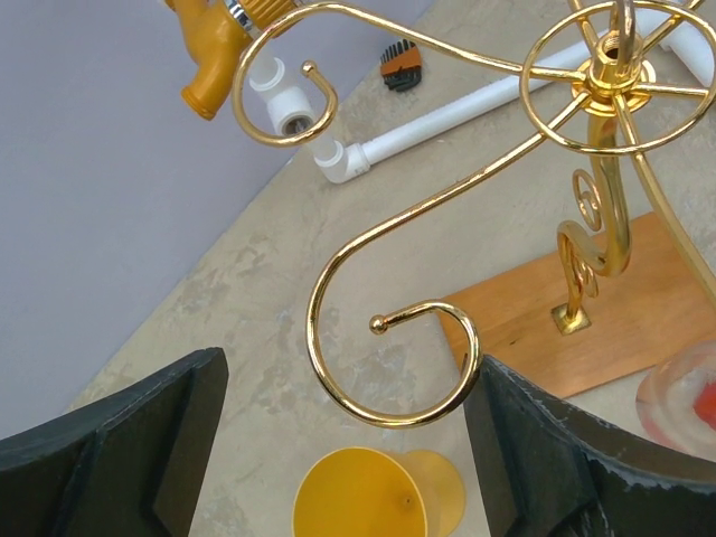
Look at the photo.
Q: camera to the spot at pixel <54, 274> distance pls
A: 47 cm or so.
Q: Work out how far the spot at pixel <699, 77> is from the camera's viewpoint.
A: The spot at pixel <699, 77> sits about 44 cm away.
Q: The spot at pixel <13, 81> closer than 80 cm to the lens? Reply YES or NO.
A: YES
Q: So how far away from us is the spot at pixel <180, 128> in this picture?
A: Estimated at 48 cm.
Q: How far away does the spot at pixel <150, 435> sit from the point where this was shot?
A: Depth: 9 cm.
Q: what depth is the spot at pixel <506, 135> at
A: It's roughly 51 cm from the lens.
